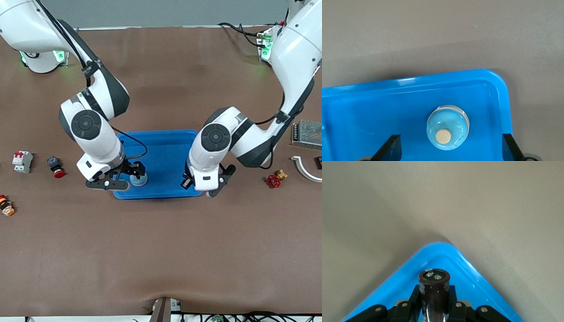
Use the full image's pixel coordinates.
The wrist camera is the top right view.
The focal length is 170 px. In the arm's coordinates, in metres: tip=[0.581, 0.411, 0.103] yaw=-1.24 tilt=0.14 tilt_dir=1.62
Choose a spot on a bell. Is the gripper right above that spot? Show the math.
Bell: pixel (447, 128)
Going straight down, the gripper lands at: (463, 108)
Error right in the picture ≈ -0.018 m
Error up in the picture ≈ -0.018 m
Picture right, in the arm's axes = (cos(yaw), sin(yaw)) = (cos(-1.24), sin(-1.24)) = (0.325, -0.946)
Picture up, in the arm's axes = (-sin(yaw), cos(yaw)) = (0.946, 0.325)
Move = error right * picture right + error up * picture up = -0.018 * (0.325, -0.946) + (-0.018) * (0.946, 0.325) = (-0.023, 0.011) m
New position = tip + move = (0.581, 0.411) + (-0.023, 0.011) = (0.558, 0.422) m
Length of the move = sqrt((-0.023)^2 + 0.011^2) = 0.025 m
Lined up (within 0.02 m)? 0.025 >= 0.02, so no
